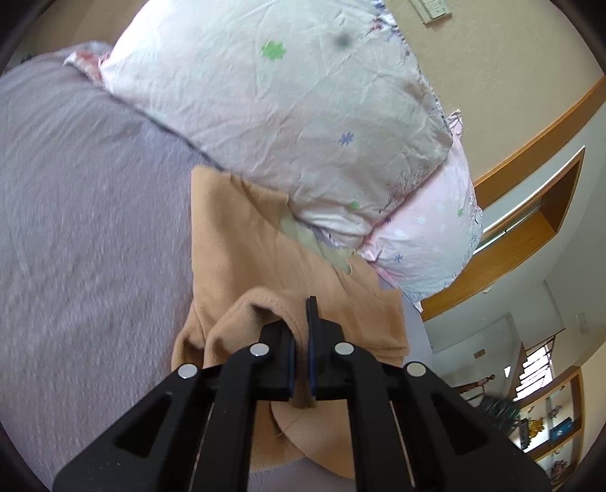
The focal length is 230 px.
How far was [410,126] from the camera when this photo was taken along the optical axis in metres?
0.278

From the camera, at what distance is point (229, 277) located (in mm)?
151

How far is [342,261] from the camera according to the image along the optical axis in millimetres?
401

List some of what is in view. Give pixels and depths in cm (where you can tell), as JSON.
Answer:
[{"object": "lilac bedspread", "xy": [83, 226]}, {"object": "small tan fleece garment", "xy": [242, 246], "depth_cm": 19.1}, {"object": "wooden shelf", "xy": [530, 226]}]

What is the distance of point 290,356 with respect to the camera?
0.080m

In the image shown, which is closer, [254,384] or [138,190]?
[254,384]

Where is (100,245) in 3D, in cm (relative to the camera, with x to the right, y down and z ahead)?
(-12.5, -0.2, 10.6)

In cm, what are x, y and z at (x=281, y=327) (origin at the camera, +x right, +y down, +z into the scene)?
(-0.8, 3.4, 9.6)

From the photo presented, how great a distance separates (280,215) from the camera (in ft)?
0.971

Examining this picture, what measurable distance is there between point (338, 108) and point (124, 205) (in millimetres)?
232

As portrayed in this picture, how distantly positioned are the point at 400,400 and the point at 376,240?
1.441 ft

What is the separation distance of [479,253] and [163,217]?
6.485 feet

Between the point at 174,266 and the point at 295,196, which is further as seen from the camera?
the point at 295,196

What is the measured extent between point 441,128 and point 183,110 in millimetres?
392

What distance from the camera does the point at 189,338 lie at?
4.50 inches

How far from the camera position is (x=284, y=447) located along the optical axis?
117mm

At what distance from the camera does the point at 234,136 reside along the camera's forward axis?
0.218 metres

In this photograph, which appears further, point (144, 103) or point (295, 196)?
point (295, 196)
